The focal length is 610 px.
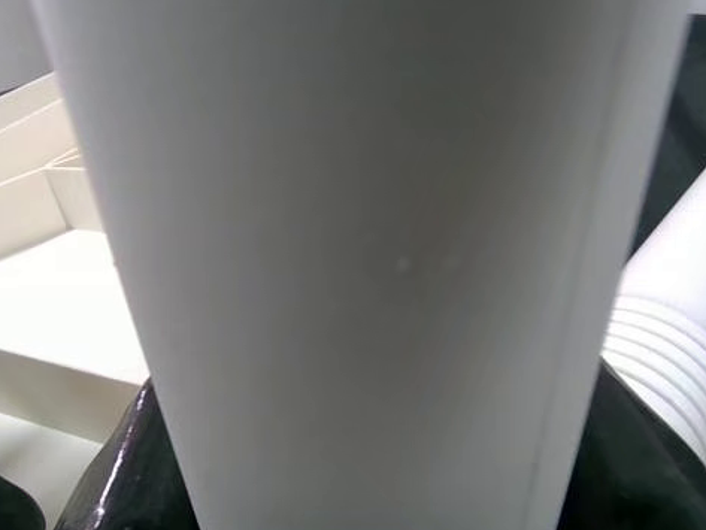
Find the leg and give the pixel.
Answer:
[381,236]

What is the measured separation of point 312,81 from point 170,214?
0.019 meters

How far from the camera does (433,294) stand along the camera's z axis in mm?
58

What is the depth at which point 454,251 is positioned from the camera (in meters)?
0.056

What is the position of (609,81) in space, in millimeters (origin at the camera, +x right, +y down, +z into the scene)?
(21, -15, 52)

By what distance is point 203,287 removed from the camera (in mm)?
59

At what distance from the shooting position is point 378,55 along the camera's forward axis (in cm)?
4.8

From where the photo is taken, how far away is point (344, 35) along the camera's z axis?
47 millimetres

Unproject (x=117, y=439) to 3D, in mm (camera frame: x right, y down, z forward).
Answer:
(-26, 19, 65)

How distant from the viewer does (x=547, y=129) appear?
0.053m

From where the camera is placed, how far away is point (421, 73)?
49 millimetres

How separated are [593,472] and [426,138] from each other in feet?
0.120

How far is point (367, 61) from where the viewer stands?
0.049 metres
